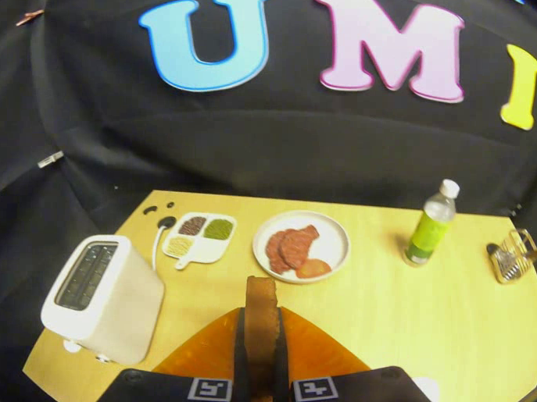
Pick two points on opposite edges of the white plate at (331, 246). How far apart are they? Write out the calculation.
Actual size: about 20.9 cm
Edge pixels: (252, 247), (349, 247)
Size in pixels = 349 - 252 = 97 px
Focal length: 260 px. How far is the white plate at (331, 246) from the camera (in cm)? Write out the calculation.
Depth = focal length * actual size / size in pixels = 260 * 20.9 / 97 = 56.0 cm
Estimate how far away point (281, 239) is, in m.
0.550
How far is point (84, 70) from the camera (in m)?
0.513
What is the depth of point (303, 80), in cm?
48.9
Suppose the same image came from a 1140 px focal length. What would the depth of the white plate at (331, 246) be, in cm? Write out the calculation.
Depth = focal length * actual size / size in pixels = 1140 * 20.9 / 97 = 245.6 cm
